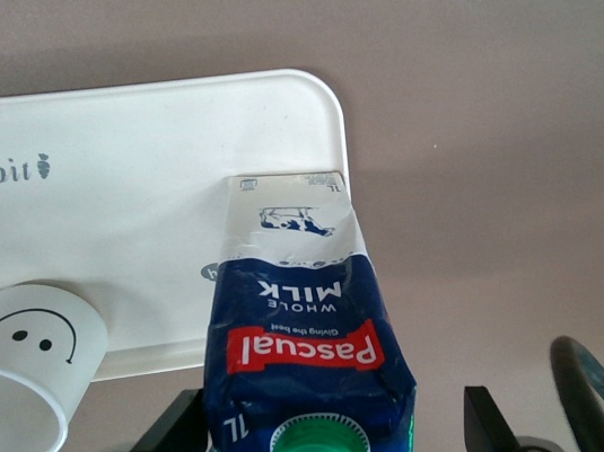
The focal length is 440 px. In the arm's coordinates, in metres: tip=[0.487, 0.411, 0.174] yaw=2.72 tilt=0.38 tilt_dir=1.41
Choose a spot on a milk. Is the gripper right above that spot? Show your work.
Milk: pixel (306, 347)
Where the gripper would land: (335, 393)
Gap right in the picture ≈ -0.009 m
Gap up in the picture ≈ 0.025 m
Picture right, in the arm's axes = (cos(yaw), sin(yaw)) = (cos(2.72), sin(2.72)) = (-0.912, 0.409)
Picture up, in the arm's axes = (-sin(yaw), cos(yaw)) = (-0.409, -0.912)
Move = gap right · picture right + gap up · picture up = -0.009 · (-0.912, 0.409) + 0.025 · (-0.409, -0.912) = (-0.002, -0.026) m
Goal = tip + move = (0.487, 0.411) + (-0.002, -0.026) = (0.485, 0.385) m
Length of the move = √((-0.002)² + (-0.026)²) = 0.026 m
Lined up (within 0.02 m)? 0.026 ≥ 0.02, so no
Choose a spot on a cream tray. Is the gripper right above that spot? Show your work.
Cream tray: pixel (148, 188)
Where the gripper would land: (335, 393)
Gap right in the picture ≈ -0.116 m
Gap up in the picture ≈ 0.021 m
Picture right, in the arm's axes = (cos(yaw), sin(yaw)) = (cos(2.72), sin(2.72)) = (-0.912, 0.409)
Picture up, in the arm's axes = (-sin(yaw), cos(yaw)) = (-0.409, -0.912)
Move = gap right · picture right + gap up · picture up = -0.116 · (-0.912, 0.409) + 0.021 · (-0.409, -0.912) = (0.097, -0.067) m
Goal = tip + move = (0.487, 0.411) + (0.097, -0.067) = (0.584, 0.344) m
Length of the move = √(0.097² + (-0.067)²) = 0.118 m
Lined up (within 0.02 m)? 0.118 ≥ 0.02, so no
